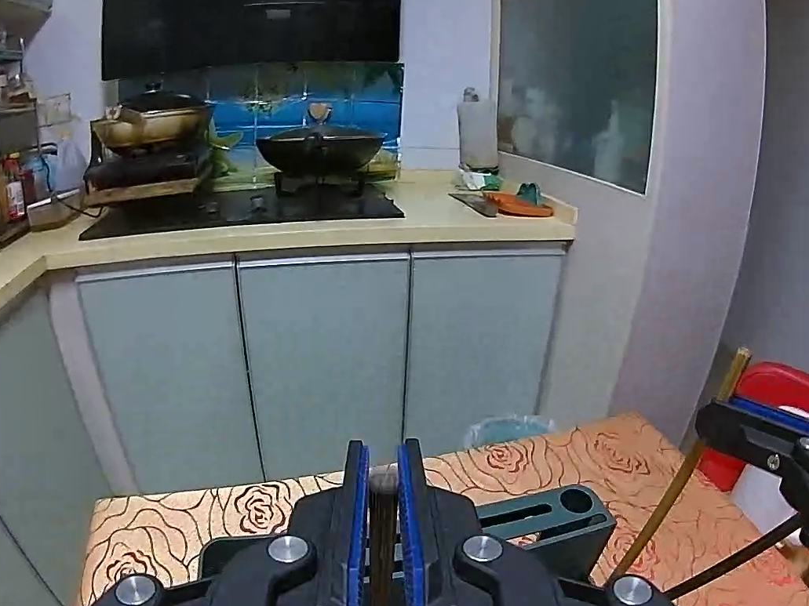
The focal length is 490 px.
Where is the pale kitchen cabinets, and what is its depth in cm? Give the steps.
Location: (323, 360)
Opposite edges: (249, 375), (406, 359)
Span in the image = √((406 - 249)² + (375 - 359)²) = 158 px
True span ≈ 36.6 cm
Distance = focal length · true span / span in the image = 490 · 36.6 / 158 = 113.5 cm
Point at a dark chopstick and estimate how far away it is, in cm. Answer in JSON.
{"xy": [378, 571], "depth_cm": 11.4}
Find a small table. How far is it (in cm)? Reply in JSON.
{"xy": [614, 462], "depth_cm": 49.4}
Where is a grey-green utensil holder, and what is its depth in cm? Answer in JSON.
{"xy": [543, 520], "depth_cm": 22.7}
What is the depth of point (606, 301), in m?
0.950
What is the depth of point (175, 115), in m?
0.967
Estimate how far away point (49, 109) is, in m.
1.124
